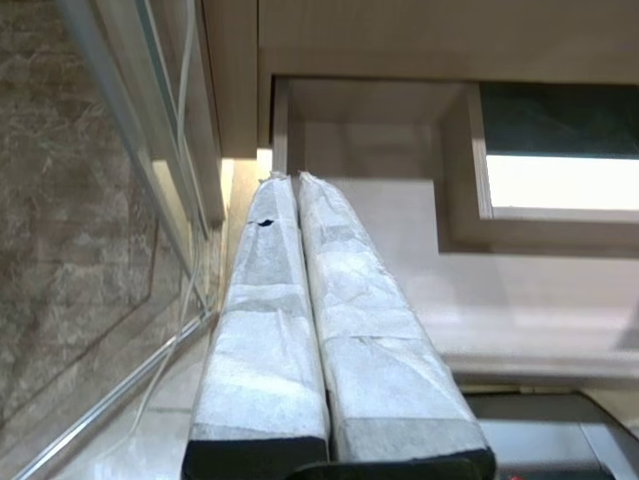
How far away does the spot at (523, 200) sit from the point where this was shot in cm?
93.0 cm

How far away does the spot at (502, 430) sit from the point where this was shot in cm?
79.1 cm

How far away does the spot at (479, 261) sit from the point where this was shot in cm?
84.7 cm

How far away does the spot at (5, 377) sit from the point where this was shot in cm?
88.0 cm

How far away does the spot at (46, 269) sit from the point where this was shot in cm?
95.2 cm

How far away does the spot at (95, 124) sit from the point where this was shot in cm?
105.8 cm

